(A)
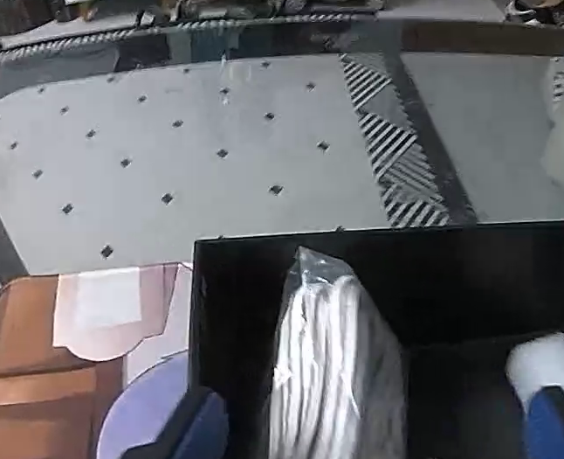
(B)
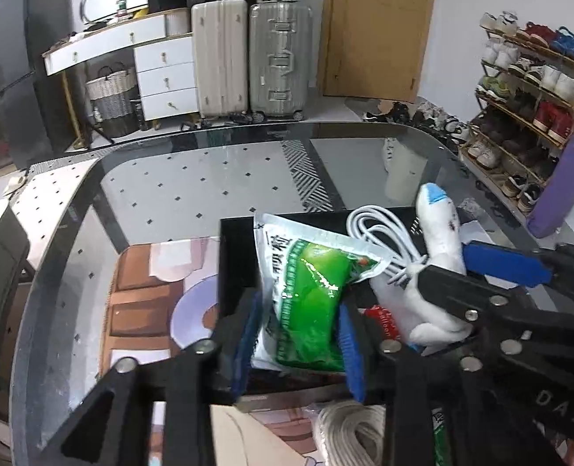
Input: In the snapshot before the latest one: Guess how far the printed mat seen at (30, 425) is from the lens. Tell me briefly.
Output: It's roughly 19.8 centimeters from the lens.
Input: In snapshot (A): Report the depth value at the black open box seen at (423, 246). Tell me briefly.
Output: Roughly 16.9 centimeters.
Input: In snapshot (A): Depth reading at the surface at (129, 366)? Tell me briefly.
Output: Roughly 21.8 centimeters.
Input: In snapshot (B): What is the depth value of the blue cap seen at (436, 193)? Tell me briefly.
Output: Somewhere near 13.8 centimeters.
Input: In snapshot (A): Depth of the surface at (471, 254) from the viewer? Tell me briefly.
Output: It's about 17.2 centimeters away.
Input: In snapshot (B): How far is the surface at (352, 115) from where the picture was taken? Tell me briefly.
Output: Its depth is about 165.8 centimeters.
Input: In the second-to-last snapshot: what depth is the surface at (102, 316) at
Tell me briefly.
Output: The camera is 23.6 centimeters from the surface at (102, 316).
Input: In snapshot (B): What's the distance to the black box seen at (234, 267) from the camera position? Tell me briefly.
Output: 18.3 centimeters from the camera.
